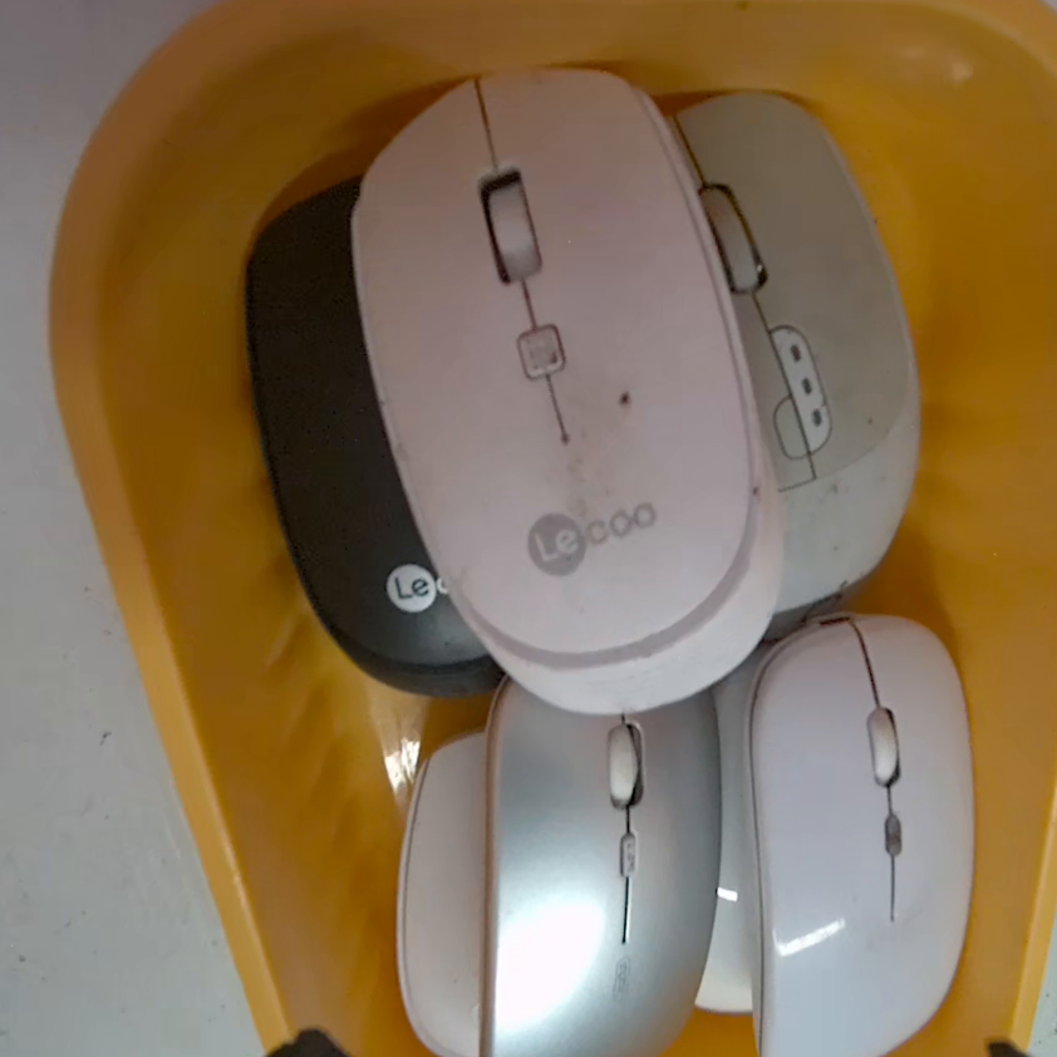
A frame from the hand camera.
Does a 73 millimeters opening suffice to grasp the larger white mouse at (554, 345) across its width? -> Yes
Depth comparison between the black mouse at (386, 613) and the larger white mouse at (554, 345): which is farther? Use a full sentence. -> Comparing the larger white mouse at (554, 345) and the black mouse at (386, 613), the more distant object is the black mouse.
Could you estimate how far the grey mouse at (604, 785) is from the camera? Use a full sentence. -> From the lens, the grey mouse at (604, 785) is about 173 millimeters away.
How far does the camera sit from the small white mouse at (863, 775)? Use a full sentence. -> The small white mouse at (863, 775) sits 179 millimeters from the camera.
